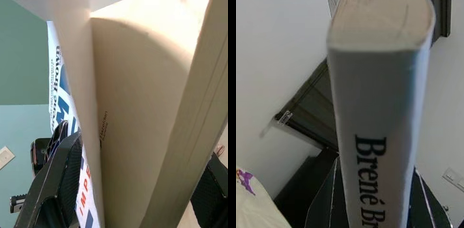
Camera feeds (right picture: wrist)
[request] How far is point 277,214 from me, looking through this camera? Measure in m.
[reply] The depth is 1.118 m.
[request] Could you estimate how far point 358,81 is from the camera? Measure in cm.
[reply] Depth: 4.5 cm.
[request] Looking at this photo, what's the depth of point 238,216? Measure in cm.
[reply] That's 91.8 cm.
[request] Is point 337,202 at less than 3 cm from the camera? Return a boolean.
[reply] False
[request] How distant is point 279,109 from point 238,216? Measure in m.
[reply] My estimate is 0.448 m.
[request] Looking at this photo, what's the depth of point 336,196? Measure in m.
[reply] 0.076 m or so.
